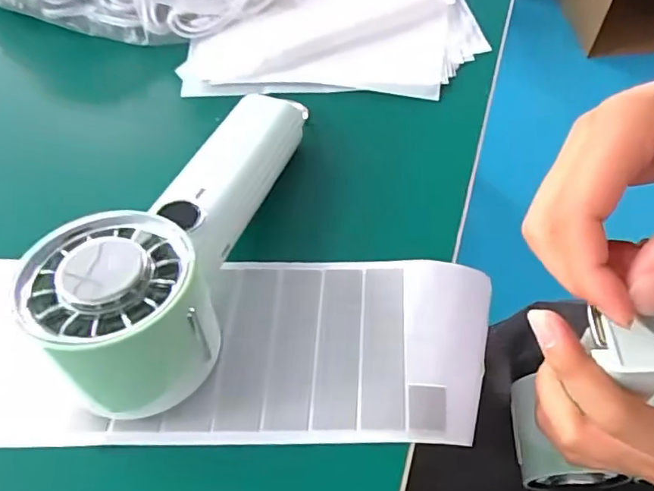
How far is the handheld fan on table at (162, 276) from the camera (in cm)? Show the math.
Edge pixels: (15, 319), (308, 115)
True span ≈ 16.8 cm
Apparent span = sqrt((308 - 15)^2 + (319 - 115)^2) = 357 px
Focal length ≈ 530 px
Distance = focal length * true span / apparent span = 530 * 16.8 / 357 = 24.9 cm
